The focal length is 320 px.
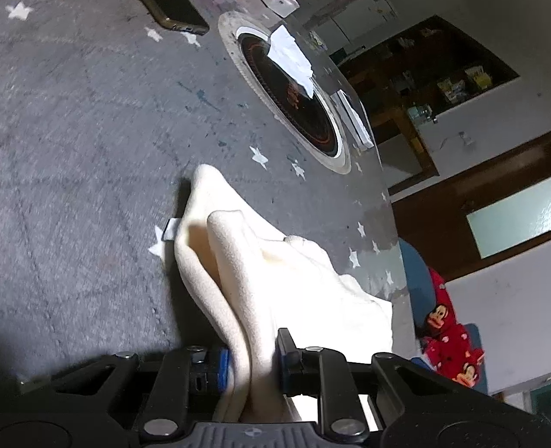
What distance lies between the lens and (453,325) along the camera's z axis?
1403 mm

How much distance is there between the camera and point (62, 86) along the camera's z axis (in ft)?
0.468

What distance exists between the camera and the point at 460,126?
250.6cm

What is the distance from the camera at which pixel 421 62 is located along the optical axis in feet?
11.595

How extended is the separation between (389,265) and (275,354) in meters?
0.399

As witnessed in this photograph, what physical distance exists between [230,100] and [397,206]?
2.479 m

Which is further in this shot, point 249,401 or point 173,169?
point 173,169

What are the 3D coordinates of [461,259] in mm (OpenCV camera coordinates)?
(1404, 230, 2122)

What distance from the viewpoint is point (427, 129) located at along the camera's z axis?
2.728 meters

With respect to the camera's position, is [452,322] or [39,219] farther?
[452,322]

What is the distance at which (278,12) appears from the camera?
0.663 meters

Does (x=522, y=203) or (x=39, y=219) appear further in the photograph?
(x=522, y=203)

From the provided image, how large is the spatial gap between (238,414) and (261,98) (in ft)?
1.071

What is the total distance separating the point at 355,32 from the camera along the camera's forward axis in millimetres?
3803

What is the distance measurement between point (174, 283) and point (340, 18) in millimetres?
4605

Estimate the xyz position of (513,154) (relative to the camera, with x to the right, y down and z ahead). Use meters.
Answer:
(1.884, -0.600, 1.988)

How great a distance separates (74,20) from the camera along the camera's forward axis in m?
0.166

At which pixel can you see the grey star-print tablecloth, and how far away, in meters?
(37, 135), 0.121 meters
